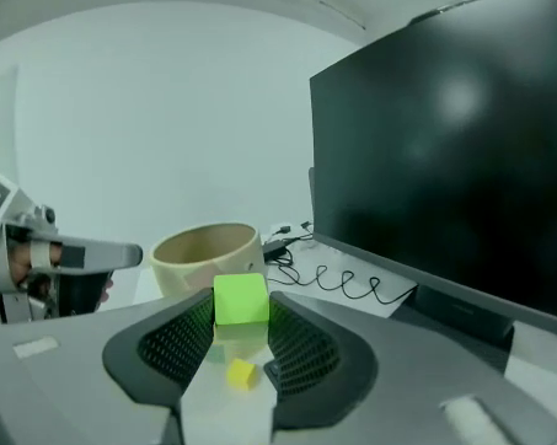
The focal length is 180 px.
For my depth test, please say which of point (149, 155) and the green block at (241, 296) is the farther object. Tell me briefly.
The more distant is point (149, 155).
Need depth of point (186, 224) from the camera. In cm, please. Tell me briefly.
114.2cm.
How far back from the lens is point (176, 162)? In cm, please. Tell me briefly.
Point (176, 162) sits about 103.5cm away.
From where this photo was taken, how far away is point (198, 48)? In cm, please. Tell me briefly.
Its depth is about 92.7cm.
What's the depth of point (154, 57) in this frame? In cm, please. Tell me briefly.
It's about 78.8cm away.
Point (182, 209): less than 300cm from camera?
Yes.
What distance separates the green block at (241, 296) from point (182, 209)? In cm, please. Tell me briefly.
Straight line: 117.4cm.
